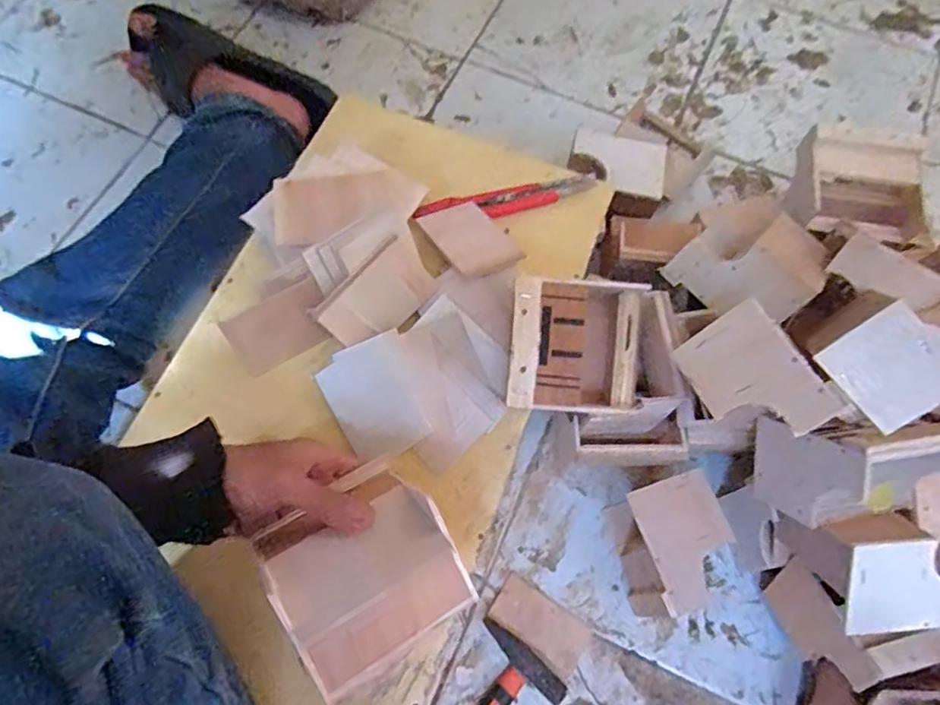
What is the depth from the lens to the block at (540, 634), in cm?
56.1
